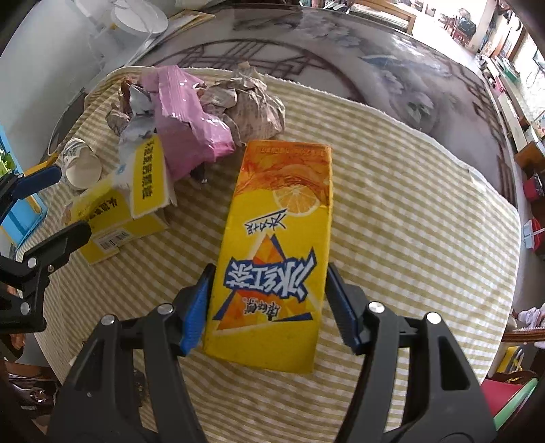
Please compare the spot at pixel (x=416, y=243) and the spot at pixel (x=220, y=337) and say which is nearer to the camera.
the spot at pixel (x=220, y=337)
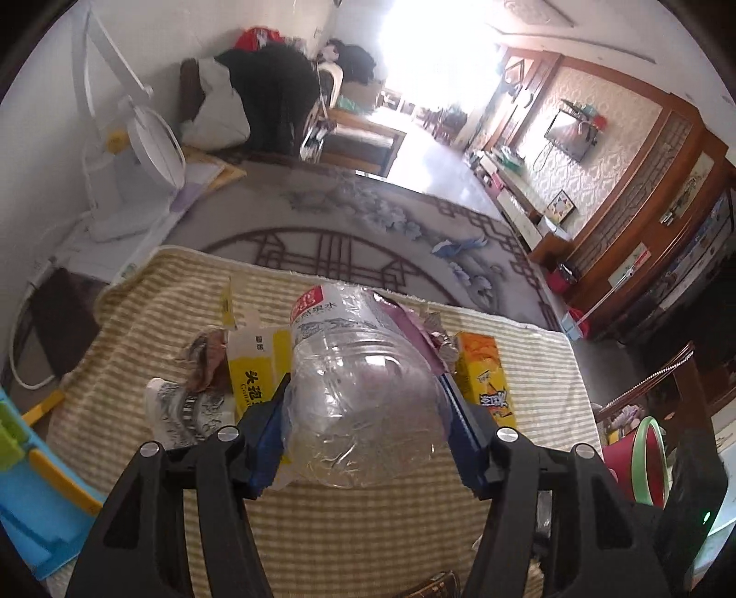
Please compare the spot at pixel (x=479, y=243) and the spot at pixel (x=336, y=226) and say which is nearer to the camera.
the spot at pixel (x=336, y=226)
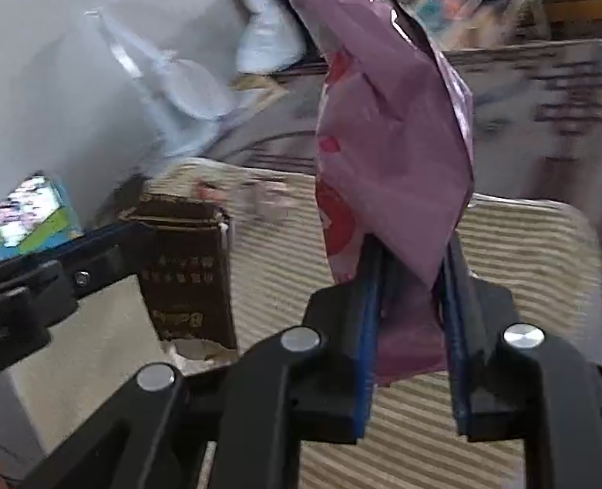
Please compare the spot at pixel (x=422, y=16) and the spot at pixel (x=111, y=65) and say which is nearer to the camera.
the spot at pixel (x=111, y=65)
